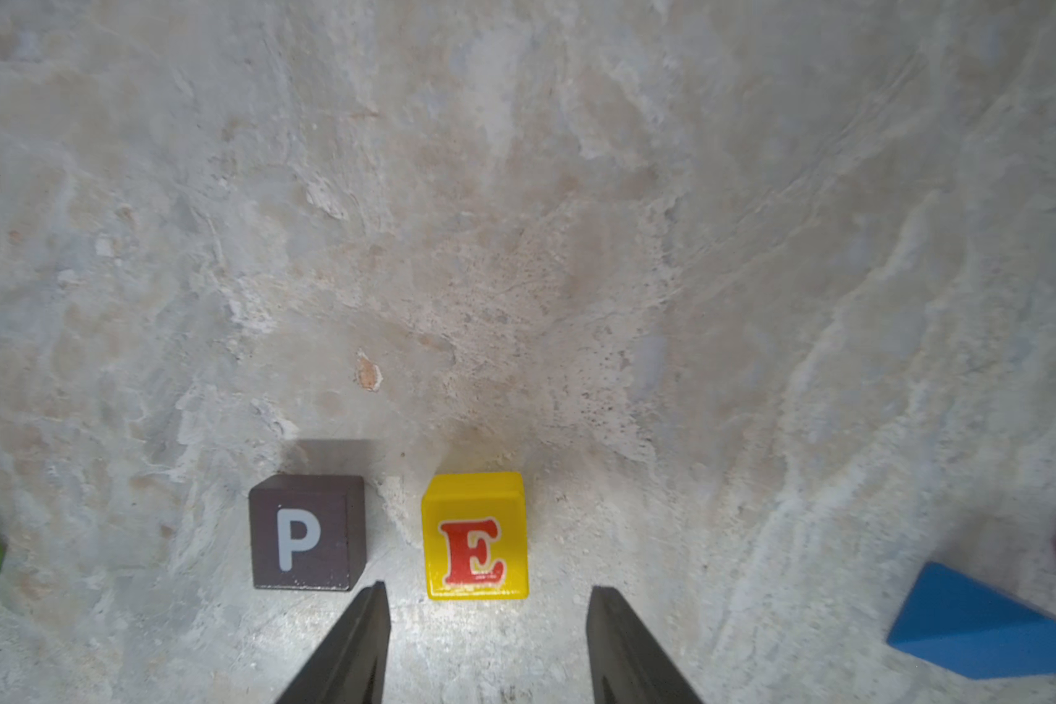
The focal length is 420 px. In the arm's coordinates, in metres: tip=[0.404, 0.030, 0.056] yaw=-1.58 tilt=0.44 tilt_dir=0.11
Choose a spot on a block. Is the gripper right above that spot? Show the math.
Block: at (474, 505)
Spot straight below the gripper: (493, 559)
Offset right in the picture ~ -0.006 m
Offset up in the picture ~ 0.014 m
Picture right, in the arm's axes = (cos(yaw), sin(yaw)) = (cos(-1.58), sin(-1.58)) = (-0.009, -1.000)
Picture up, in the arm's axes = (-sin(yaw), cos(yaw)) = (1.000, -0.009)
Move = offset right * picture right + offset up * picture up = -0.006 * (-0.009, -1.000) + 0.014 * (1.000, -0.009) = (0.014, 0.006) m
New position = tip + move = (0.404, 0.030) + (0.014, 0.006) = (0.418, 0.036) m
Length of the move = sqrt(0.014**2 + 0.006**2) = 0.015 m
Lined up (within 0.02 m)? 0.015 < 0.02, so yes
